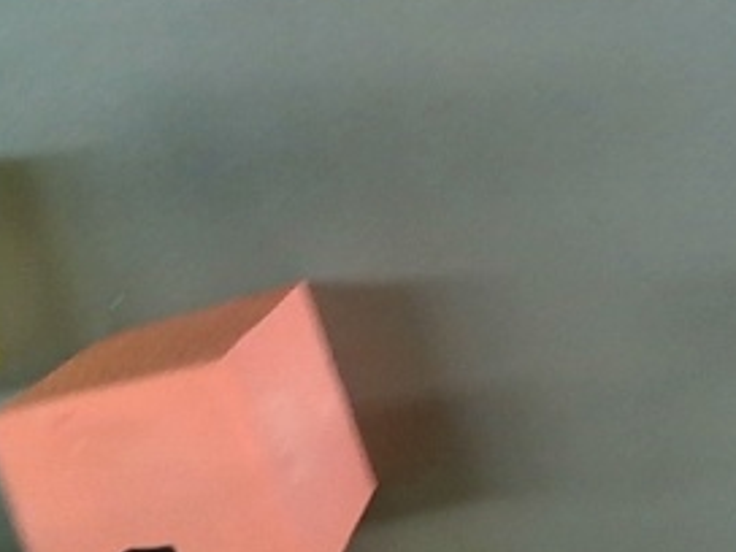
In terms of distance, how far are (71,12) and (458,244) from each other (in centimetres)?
11.8

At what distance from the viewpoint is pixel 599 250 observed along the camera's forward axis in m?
0.267

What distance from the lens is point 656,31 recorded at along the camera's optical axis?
25.0cm

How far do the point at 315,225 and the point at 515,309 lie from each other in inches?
2.26

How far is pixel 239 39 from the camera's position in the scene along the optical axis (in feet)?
0.908

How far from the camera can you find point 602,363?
10.82 inches

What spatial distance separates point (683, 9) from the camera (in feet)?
0.809

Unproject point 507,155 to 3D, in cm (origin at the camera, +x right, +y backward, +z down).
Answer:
(3.6, -26.7, -3.1)

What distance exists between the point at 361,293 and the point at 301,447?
0.047 m

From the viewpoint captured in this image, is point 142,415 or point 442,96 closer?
point 142,415

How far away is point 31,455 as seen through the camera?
252 millimetres

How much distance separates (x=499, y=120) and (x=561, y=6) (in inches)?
1.30

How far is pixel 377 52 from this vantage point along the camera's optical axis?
0.881ft

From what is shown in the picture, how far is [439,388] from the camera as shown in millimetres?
288

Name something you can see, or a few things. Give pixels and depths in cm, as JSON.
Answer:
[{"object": "orange block", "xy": [182, 461], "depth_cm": 24.3}]

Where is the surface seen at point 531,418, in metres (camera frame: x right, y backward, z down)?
(0.045, -0.283, 0.038)

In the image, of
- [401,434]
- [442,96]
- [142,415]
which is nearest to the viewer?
[142,415]
